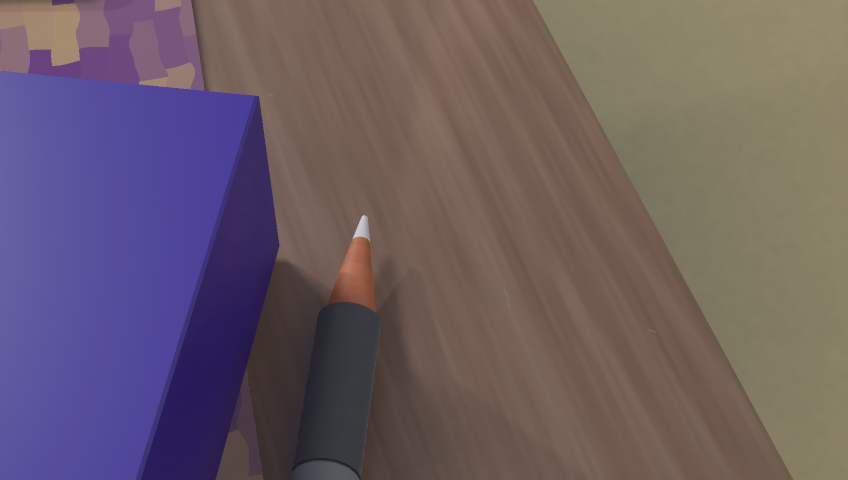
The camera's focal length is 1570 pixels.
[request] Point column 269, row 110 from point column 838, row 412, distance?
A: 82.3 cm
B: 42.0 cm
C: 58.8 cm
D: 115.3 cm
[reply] D
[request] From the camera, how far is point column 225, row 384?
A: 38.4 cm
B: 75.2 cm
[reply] A
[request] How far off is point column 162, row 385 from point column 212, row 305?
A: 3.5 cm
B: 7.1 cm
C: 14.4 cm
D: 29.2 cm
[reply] A
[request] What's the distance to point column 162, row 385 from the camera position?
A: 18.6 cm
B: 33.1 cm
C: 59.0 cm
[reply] B
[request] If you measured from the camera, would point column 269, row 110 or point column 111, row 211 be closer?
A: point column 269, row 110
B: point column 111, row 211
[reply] B
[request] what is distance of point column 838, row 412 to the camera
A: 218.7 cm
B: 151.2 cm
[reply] B
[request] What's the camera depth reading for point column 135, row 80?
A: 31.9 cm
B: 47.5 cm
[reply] B
